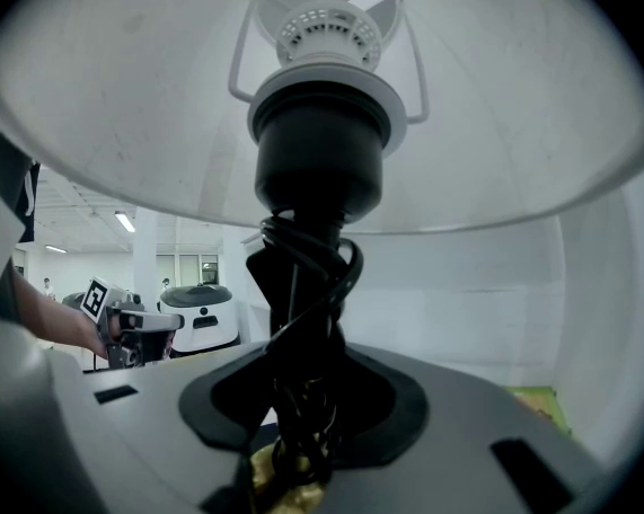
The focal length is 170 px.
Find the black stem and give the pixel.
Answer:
[308, 324]

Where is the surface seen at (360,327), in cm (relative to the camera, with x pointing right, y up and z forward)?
(14.4, -26.4, 60.3)

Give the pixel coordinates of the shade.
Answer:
(497, 120)

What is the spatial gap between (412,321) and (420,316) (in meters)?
0.032

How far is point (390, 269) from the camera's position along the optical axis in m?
0.529

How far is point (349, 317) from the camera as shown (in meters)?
0.641

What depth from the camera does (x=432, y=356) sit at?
1.347 ft

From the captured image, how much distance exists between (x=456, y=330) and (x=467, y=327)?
0.032 meters

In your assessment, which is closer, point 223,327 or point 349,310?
point 349,310

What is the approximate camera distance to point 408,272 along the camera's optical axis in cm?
49.0

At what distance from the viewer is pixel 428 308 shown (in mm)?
444

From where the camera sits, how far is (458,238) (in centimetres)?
39.1

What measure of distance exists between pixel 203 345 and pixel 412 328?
1.203 metres

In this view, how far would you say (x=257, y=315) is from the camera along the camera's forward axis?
64.5cm

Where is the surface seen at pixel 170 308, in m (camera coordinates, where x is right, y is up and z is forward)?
(-0.969, -0.329, 0.849)

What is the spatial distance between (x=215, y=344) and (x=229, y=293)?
402mm

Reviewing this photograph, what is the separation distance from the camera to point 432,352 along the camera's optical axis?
413mm

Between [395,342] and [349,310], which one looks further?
[349,310]

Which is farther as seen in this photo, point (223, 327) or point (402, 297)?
point (223, 327)
